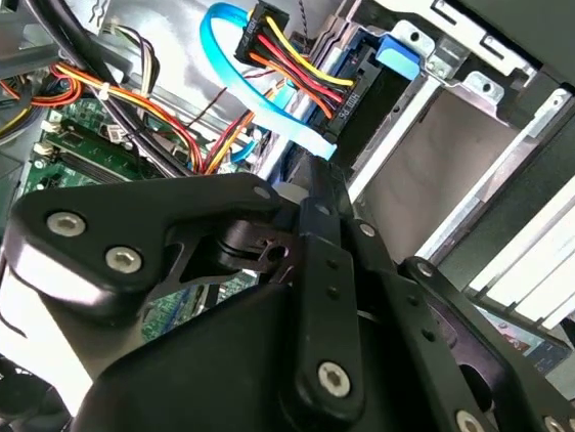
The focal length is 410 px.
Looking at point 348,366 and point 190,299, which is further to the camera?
point 190,299

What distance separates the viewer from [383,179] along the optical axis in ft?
1.059

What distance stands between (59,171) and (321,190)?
276 mm

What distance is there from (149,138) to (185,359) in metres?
0.211

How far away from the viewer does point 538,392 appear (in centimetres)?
8.7

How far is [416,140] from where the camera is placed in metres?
0.295

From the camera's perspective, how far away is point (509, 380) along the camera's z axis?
9.0 centimetres

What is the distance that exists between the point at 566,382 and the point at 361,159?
17.96 inches

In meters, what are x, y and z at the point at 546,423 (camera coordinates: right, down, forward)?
(0.051, 0.041, 0.079)

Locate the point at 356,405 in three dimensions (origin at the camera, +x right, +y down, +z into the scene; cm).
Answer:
(1.1, 2.9, 6.2)

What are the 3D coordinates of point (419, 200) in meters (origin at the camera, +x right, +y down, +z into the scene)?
(0.082, -0.010, 0.249)

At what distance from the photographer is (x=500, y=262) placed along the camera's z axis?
386 millimetres

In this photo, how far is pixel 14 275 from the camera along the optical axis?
0.071 meters

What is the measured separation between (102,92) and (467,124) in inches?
8.00

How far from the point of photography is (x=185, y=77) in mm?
308

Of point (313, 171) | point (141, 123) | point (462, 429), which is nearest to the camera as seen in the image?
point (462, 429)

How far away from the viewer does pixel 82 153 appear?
0.950 feet

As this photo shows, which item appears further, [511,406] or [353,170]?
[353,170]

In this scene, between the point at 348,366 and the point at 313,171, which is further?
the point at 313,171

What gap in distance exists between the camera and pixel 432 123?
0.282 metres

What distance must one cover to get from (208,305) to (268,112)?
195 mm

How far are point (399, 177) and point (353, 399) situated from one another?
0.251 m

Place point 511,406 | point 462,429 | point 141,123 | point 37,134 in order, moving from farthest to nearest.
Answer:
1. point 37,134
2. point 141,123
3. point 511,406
4. point 462,429
